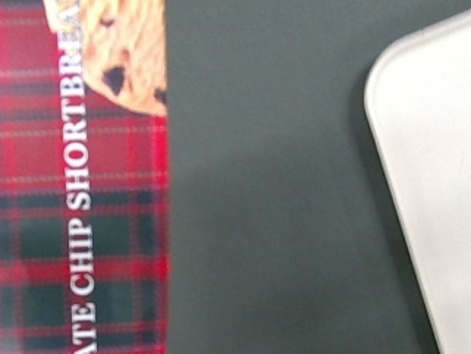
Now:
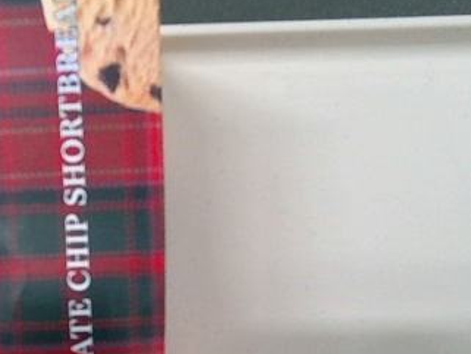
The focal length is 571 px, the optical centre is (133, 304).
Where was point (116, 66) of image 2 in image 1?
moved
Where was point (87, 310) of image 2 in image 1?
moved
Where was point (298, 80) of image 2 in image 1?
out of view
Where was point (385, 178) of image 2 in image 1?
out of view
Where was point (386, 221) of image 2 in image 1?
out of view
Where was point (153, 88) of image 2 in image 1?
moved
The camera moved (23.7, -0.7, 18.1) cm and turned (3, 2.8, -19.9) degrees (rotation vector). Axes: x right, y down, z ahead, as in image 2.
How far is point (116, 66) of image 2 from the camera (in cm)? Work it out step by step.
In image 1: it moved, so can't triangulate
Depth by eye: about 9.7 cm
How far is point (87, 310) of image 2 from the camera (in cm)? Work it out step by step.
In image 1: it moved, so can't triangulate
Depth by eye: about 10.6 cm
